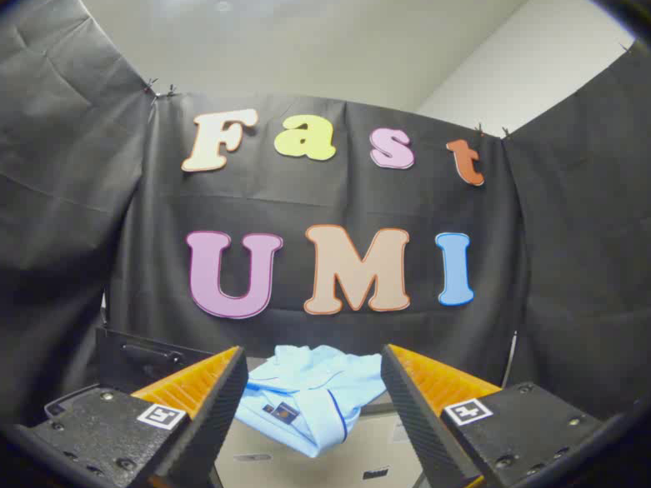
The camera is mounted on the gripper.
Report the depth value at the crumpled light-blue cloth garment at [309, 399]. Reply in plain English.
Somewhere near 281 mm.
Guess how far pixel [182, 214] is from the lens. Reply in plain English.
Somewhere near 808 mm.
What's the camera depth reading for pixel [421, 213]? Reply in plain English.
888 mm from the camera.
What depth would a depth sensor at the camera report for pixel [516, 280]? Reply in plain English.
Approximately 869 mm.
